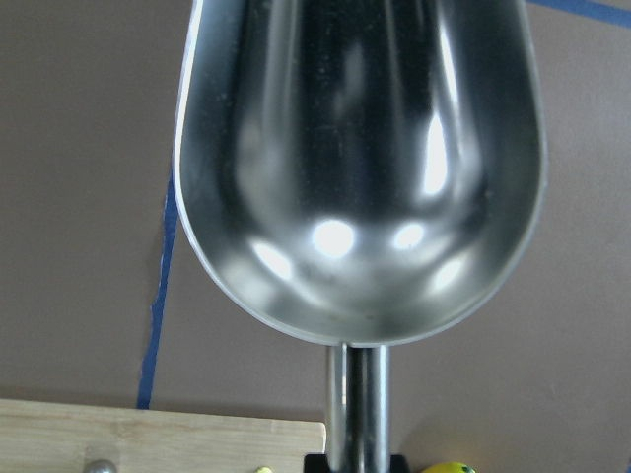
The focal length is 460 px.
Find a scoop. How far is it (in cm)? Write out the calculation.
Position in the image: (360, 150)
Edge pixels: (188, 236), (528, 236)
Size in the image = 528 - 188 = 340 px
Actual size ≈ 10.3 cm
Depth = focal length × actual size / size in the image = 460 × 10.3 / 340 = 13.9 cm
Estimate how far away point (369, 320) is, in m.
0.132
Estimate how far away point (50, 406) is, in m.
0.331
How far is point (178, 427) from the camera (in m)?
0.333
